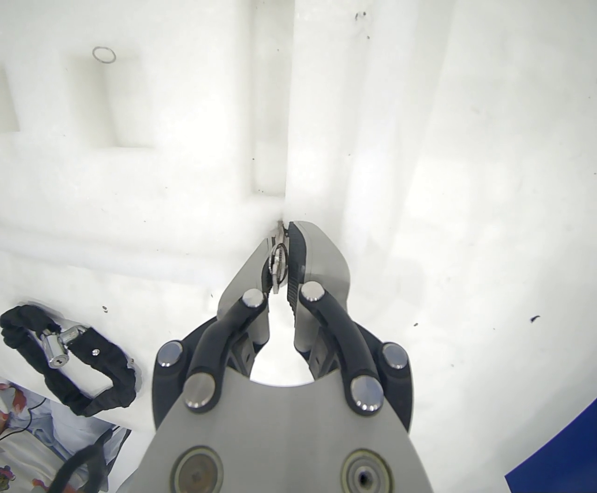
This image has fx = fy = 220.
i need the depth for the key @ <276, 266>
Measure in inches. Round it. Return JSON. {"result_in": 4}
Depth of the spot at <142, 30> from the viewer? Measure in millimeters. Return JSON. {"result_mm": 99}
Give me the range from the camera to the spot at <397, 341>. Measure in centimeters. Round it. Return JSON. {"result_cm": 19}
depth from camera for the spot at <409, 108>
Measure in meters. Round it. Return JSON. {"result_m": 0.12}
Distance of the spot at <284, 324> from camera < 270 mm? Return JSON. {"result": true}
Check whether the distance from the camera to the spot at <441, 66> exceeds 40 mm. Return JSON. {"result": true}
